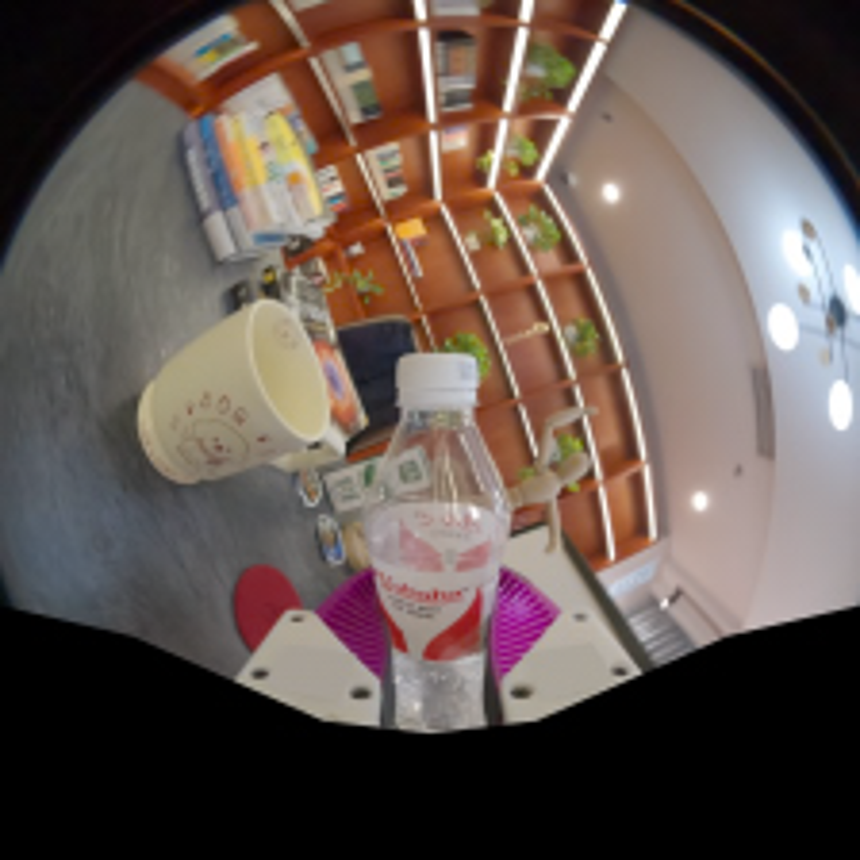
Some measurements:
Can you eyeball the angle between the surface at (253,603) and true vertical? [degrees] around 89°
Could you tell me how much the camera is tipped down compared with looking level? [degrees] around 6°
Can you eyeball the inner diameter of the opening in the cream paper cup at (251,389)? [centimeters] around 8 centimeters
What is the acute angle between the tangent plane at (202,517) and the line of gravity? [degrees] around 90°
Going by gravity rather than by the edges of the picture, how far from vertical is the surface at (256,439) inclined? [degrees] around 2°
